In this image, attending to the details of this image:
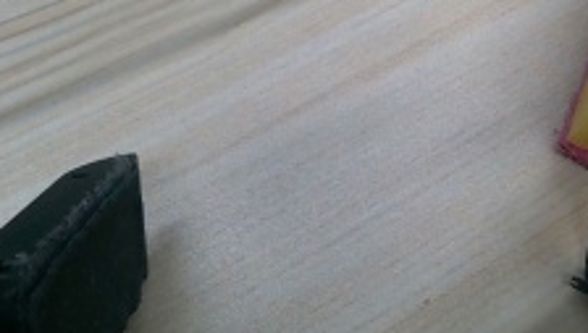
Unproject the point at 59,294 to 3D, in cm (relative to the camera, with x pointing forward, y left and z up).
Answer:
(6.7, 2.7, -1.5)

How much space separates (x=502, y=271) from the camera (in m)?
0.105

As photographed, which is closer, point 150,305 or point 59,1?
point 150,305

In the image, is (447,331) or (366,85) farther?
(366,85)

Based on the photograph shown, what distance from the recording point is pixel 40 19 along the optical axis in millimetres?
135

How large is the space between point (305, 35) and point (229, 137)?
1.22 inches

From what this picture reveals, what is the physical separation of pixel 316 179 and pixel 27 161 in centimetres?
5.9

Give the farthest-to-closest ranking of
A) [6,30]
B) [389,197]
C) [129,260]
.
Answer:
[6,30] > [389,197] > [129,260]

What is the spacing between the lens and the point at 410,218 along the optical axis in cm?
11.0

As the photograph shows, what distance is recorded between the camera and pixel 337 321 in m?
0.103

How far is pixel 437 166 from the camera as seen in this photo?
0.115 meters

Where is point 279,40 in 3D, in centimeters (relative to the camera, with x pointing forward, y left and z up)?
(13.0, 0.3, 2.9)

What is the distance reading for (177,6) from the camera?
135 mm

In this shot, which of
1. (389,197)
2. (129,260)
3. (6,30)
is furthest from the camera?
(6,30)

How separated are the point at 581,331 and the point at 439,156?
0.136 feet

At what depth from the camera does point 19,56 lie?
0.130 metres

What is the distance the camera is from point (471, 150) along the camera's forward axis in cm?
11.6

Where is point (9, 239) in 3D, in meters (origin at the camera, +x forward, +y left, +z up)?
(0.068, 0.033, -0.009)

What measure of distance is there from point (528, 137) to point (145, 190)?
0.260 ft

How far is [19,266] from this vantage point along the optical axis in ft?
0.207

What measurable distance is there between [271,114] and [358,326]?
47 mm

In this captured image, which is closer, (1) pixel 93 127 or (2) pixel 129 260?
(2) pixel 129 260
